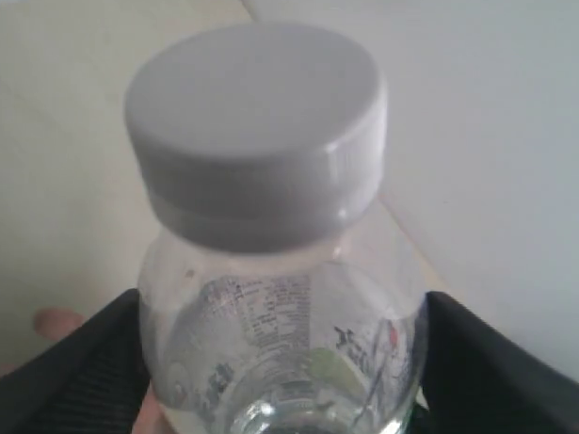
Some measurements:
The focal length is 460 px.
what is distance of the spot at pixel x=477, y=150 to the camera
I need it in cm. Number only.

44.2

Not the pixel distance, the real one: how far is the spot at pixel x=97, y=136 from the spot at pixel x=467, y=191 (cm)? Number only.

37.3

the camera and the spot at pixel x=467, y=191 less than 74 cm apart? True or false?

True

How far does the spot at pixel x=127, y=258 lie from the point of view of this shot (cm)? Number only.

34.8

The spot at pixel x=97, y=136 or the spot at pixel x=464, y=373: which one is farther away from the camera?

spot at pixel x=97, y=136

